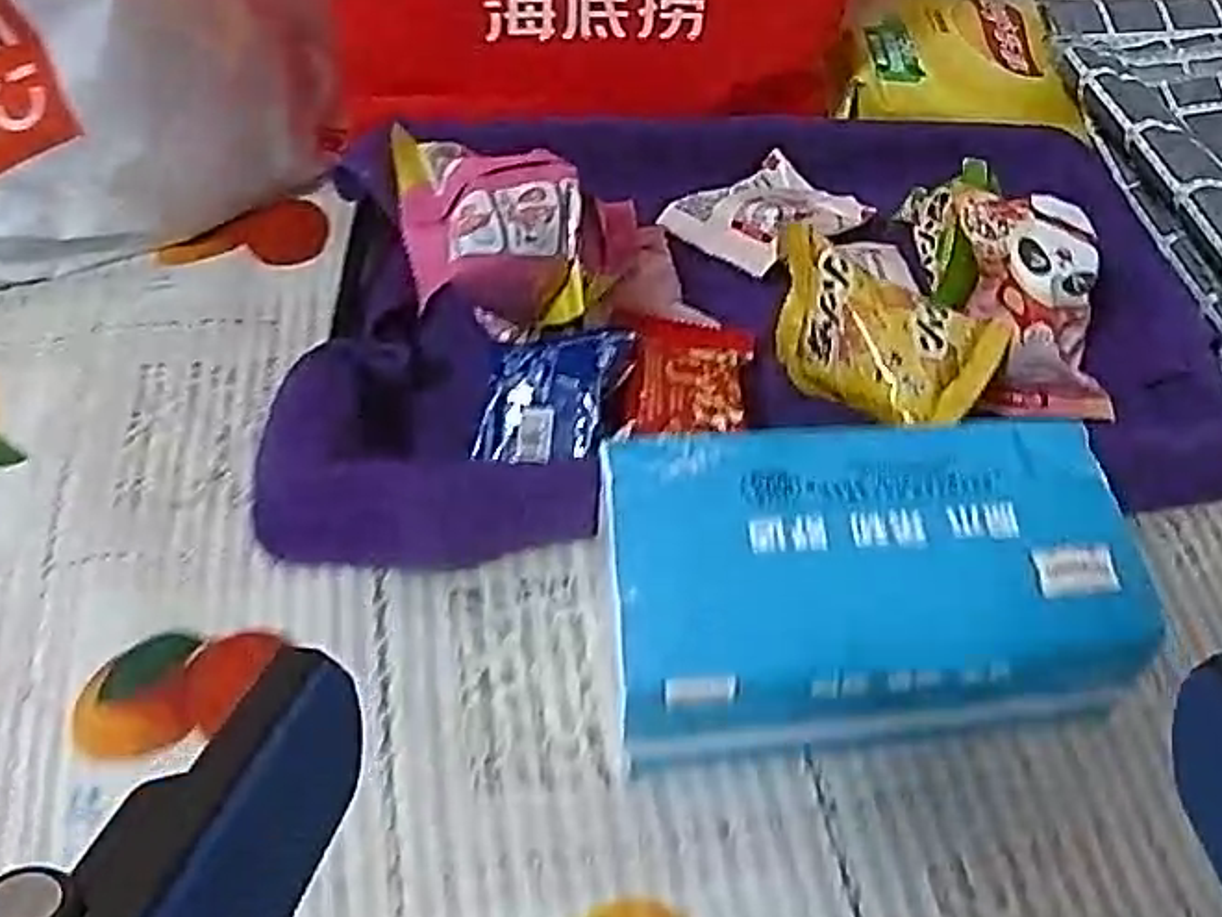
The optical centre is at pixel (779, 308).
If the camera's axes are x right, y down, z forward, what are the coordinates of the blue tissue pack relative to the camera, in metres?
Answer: (0.010, 0.062, 0.301)
